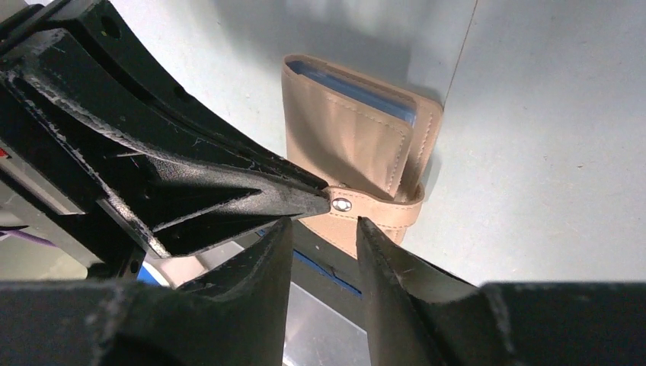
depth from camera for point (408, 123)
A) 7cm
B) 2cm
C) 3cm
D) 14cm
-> D) 14cm
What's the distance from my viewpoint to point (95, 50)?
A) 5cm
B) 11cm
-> B) 11cm
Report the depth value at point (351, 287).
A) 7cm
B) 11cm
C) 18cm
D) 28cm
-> D) 28cm
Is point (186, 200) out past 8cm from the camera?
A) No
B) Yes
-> B) Yes
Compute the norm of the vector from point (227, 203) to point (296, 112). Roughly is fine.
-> 6cm
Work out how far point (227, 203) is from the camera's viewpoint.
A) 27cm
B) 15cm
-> B) 15cm
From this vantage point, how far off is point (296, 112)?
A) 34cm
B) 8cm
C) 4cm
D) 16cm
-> D) 16cm
